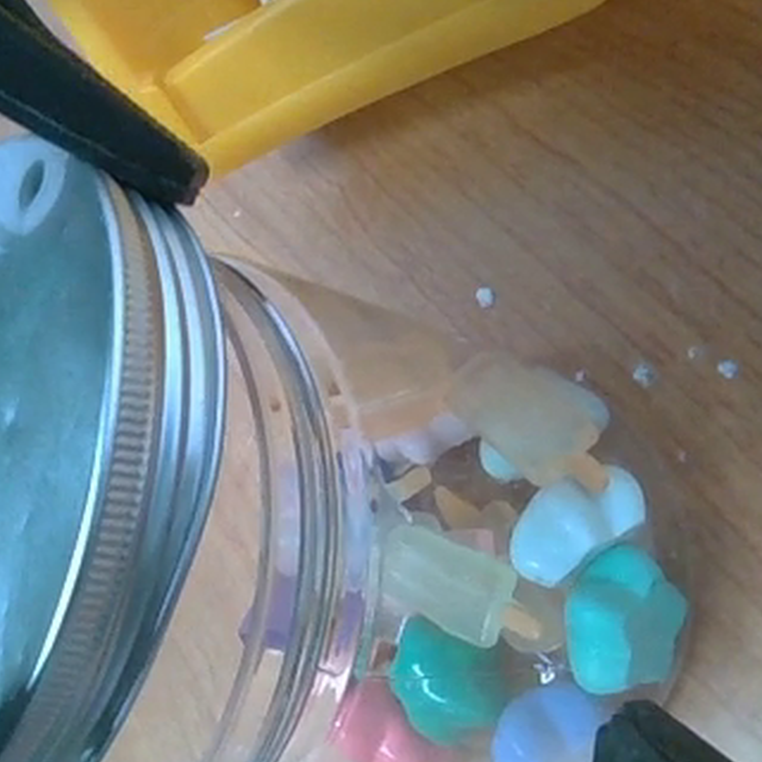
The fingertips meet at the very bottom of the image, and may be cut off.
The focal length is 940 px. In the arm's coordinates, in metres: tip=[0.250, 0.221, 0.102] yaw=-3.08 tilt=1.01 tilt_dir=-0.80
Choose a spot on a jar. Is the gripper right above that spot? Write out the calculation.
Jar: at (272, 565)
Where the gripper would land: (451, 732)
Gap right in the image ≈ 0.000 m
Gap up in the image ≈ 0.018 m
Image right, in the arm's axes = (cos(yaw), sin(yaw)) = (cos(-3.08), sin(-3.08)) = (-0.998, -0.062)
Image up, in the arm's axes = (-sin(yaw), cos(yaw)) = (0.062, -0.998)
Move = gap right × image right + gap up × image up = 0.000 × (-0.998, -0.062) + 0.018 × (0.062, -0.998) = (0.001, -0.018) m
Goal = tip + move = (0.250, 0.221) + (0.001, -0.018) = (0.251, 0.203) m
Length of the move = √(0.001² + (-0.018)²) = 0.018 m
Lined up (within 0.02 m)? 0.018 < 0.02, so yes
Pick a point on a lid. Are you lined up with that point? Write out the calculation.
Lid: at (34, 422)
Where the gripper would land: (451, 732)
Gap right in the image ≈ -0.016 m
Gap up in the image ≈ 0.032 m
Image right, in the arm's axes = (cos(yaw), sin(yaw)) = (cos(-3.08), sin(-3.08)) = (-0.998, -0.062)
Image up, in the arm's axes = (-sin(yaw), cos(yaw)) = (0.062, -0.998)
Move = gap right × image right + gap up × image up = -0.016 × (-0.998, -0.062) + 0.032 × (0.062, -0.998) = (0.018, -0.031) m
Goal = tip + move = (0.250, 0.221) + (0.018, -0.031) = (0.268, 0.190) m
Length of the move = √(0.018² + (-0.031)²) = 0.036 m
Lined up (within 0.02 m)? 0.036 ≥ 0.02, so no
